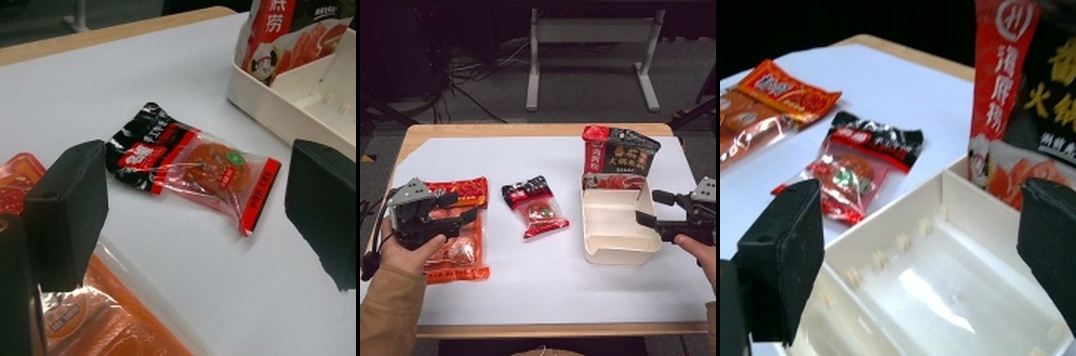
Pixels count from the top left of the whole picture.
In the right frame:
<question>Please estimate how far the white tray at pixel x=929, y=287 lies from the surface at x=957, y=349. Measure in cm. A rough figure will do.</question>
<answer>Around 5 cm.</answer>
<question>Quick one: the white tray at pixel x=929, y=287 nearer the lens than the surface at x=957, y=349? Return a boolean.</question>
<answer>False</answer>
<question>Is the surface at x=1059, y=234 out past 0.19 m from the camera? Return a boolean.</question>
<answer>False</answer>
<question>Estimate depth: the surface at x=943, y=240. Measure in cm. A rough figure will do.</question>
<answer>Around 29 cm.</answer>
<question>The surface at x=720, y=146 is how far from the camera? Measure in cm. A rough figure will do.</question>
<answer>Around 39 cm.</answer>
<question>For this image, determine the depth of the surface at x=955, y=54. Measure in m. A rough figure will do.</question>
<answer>Around 1.73 m.</answer>
